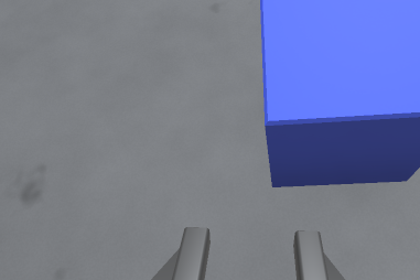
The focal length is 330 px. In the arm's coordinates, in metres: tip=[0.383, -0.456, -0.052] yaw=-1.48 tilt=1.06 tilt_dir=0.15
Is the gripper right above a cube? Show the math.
Cube: at (354, 84)
Going straight down, the gripper lands at: (259, 252)
Gap right in the image ~ 0.030 m
Gap up in the image ~ 0.038 m
Image right, in the arm's axes = (cos(yaw), sin(yaw)) = (cos(-1.48), sin(-1.48)) = (0.091, -0.996)
Image up, in the arm's axes = (-sin(yaw), cos(yaw)) = (0.996, 0.091)
Move = gap right * image right + gap up * image up = 0.030 * (0.091, -0.996) + 0.038 * (0.996, 0.091) = (0.041, -0.026) m
Target = tip + move = (0.383, -0.456) + (0.041, -0.026) = (0.424, -0.482) m
Distance to move = sqrt(0.041**2 + (-0.026)**2) = 0.049 m
Lined up (within 0.02 m)? 0.049 >= 0.02, so no
